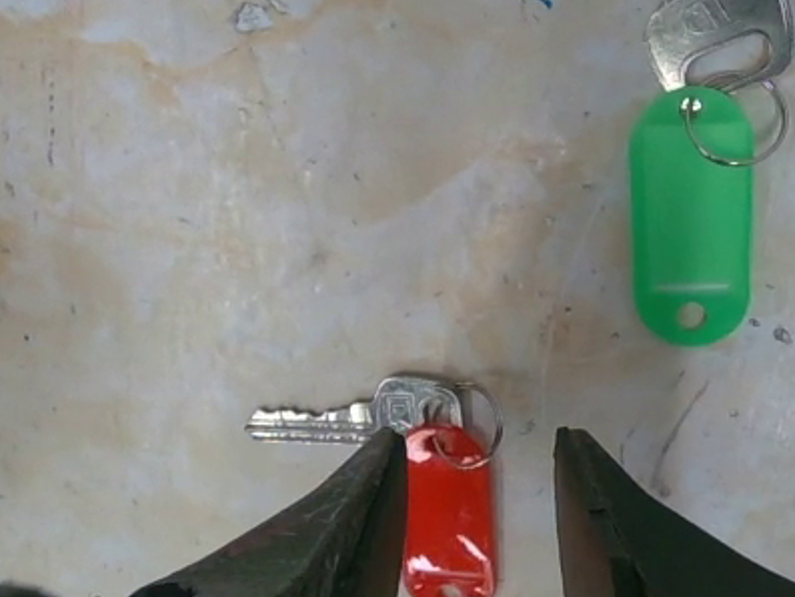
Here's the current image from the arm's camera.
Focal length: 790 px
Query: From the viewpoint of someone looking back toward the camera, is the green key at pixel <689, 201> left of the red key at pixel <449, 559>?
Result: yes
Query: Suppose the image were accidentally flipped horizontally. Would the green key at pixel <689, 201> then show up to the left or right of the red key at pixel <449, 559>?
Result: left
